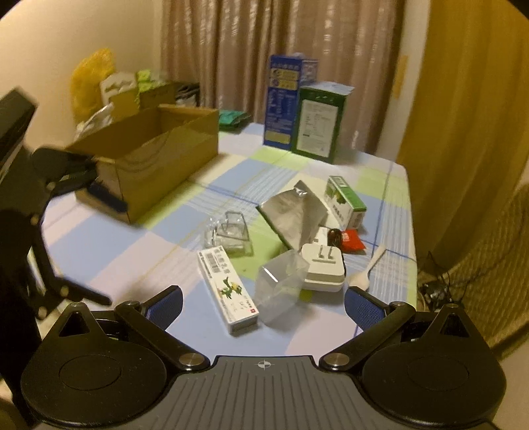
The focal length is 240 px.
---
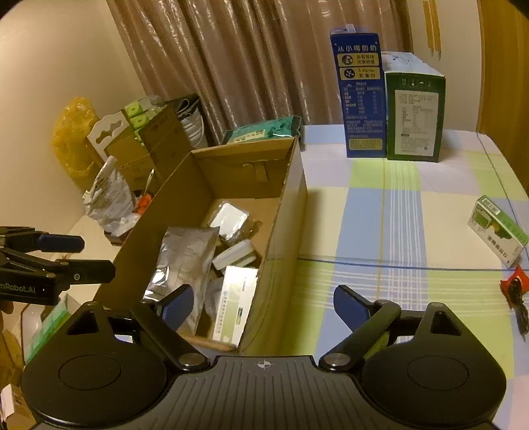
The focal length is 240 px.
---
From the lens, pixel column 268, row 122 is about 635mm away.
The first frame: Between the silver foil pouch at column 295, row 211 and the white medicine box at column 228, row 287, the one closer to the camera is the white medicine box.
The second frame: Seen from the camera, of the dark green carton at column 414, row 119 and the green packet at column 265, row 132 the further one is the green packet.
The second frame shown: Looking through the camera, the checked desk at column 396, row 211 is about 393mm away.
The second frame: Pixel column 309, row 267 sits 371mm from the camera.
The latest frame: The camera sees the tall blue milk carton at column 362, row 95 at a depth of 407mm.
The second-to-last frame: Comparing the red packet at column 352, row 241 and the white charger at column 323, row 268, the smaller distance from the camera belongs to the white charger.
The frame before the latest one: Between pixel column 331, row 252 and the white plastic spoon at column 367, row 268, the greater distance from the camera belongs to the white plastic spoon at column 367, row 268.
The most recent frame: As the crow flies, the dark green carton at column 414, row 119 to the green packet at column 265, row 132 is 365mm.
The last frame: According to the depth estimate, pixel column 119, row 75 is 1397mm from the camera.
